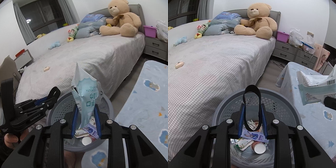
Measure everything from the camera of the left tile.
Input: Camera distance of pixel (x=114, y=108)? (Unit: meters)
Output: 0.683 metres.
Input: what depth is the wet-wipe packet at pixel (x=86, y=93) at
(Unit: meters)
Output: 0.109 metres.
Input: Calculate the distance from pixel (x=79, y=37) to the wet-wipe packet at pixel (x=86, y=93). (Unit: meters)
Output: 1.630 metres.
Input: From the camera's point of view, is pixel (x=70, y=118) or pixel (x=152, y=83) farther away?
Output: Pixel (x=152, y=83).
